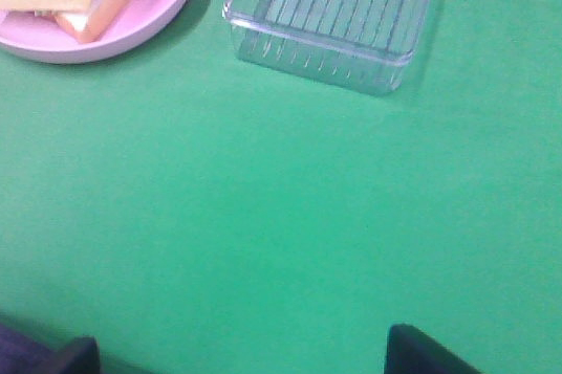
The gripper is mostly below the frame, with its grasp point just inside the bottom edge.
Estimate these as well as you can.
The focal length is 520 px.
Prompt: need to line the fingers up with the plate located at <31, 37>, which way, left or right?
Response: left

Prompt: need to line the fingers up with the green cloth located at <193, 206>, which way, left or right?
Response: left

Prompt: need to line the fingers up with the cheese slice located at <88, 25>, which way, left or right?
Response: left

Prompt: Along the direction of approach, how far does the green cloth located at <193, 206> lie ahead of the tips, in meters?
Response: 0.246 meters

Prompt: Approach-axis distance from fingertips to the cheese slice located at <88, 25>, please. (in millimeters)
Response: 330 millimeters

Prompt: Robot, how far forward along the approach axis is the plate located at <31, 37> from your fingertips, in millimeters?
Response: 340 millimeters

